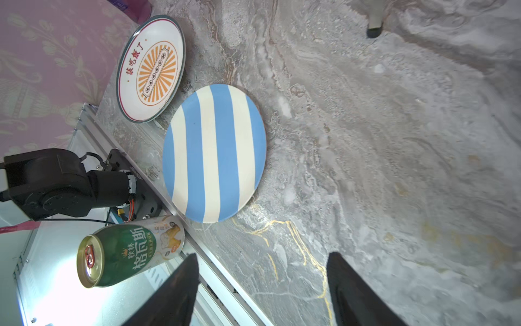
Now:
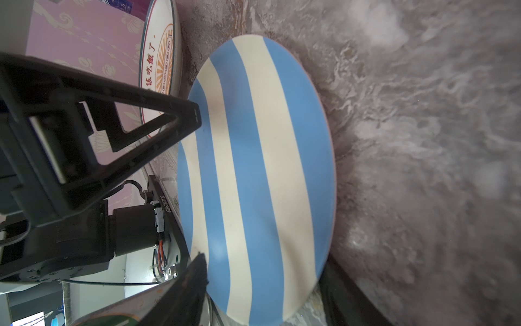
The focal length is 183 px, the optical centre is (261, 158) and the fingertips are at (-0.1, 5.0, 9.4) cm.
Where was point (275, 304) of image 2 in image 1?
[233, 207]
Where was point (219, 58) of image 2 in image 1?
[216, 90]
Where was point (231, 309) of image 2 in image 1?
[206, 219]
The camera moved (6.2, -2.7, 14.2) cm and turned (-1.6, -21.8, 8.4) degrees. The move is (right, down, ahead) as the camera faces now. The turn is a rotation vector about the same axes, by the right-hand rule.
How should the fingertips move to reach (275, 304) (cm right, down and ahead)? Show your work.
Match in image 1: (233, 207)
Lens distortion: small
Without the rotation = (233, 207) rotated by (1.6, 21.8, -8.4) degrees = (311, 201)
Parallax in y = 201 - 304 = -103 px
Pixels from centre = 201 - 158 = 43 px
Depth = (focal length * move down - pixels from centre * move ahead) / parallax = (183 * (-2.7) - 43 * 14.2) / (-103) = (-494.1 - 610.6) / (-103) = -1104.7 / (-103) = 10.7 cm
Right of the camera: about 0.8 cm
Down from the camera: about 8.0 cm
Offset = (right, down, depth) - fingertips = (0.8, 8.0, 10.7) - (-0.1, 5.0, 9.4) = (0.9, 3.0, 1.3) cm
Between the fingers? no
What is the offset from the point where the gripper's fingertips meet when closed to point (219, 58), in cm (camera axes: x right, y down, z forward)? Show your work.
Match in image 1: (216, 90)
Lens distortion: small
Without the rotation = (216, 90) rotated by (1.6, 21.8, -8.4) degrees = (277, 88)
Parallax in x = 277 - 219 = 58 px
Pixels from centre = 277 - 261 = 16 px
Depth = (focal length * move right - pixels from centre * move ahead) / parallax = (183 * 6.2 - 16 * 14.2) / 58 = (1134.6 - 227.2) / 58 = 907.4 / 58 = 15.6 cm
Right of the camera: about -3.6 cm
Down from the camera: about -8.0 cm
Offset = (right, down, depth) - fingertips = (-3.6, -8.0, 15.6) - (-0.1, 5.0, 9.4) = (-3.5, -13.0, 6.2) cm
Between the fingers? no
